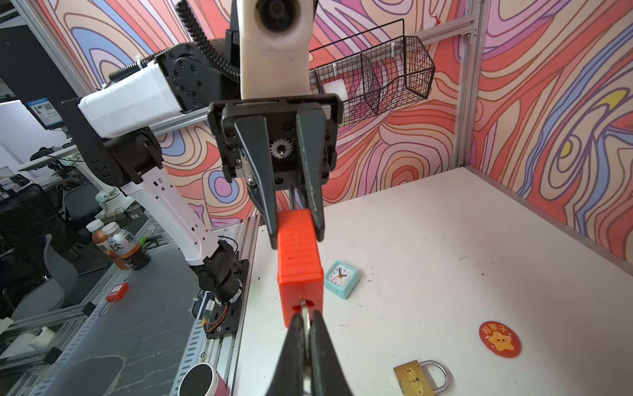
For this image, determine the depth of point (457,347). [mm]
356

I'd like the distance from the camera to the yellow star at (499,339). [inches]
13.6

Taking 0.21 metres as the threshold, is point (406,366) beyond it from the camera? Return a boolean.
true

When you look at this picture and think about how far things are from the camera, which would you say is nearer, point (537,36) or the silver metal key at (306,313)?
silver metal key at (306,313)

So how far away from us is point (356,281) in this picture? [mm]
486

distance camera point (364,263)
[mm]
533

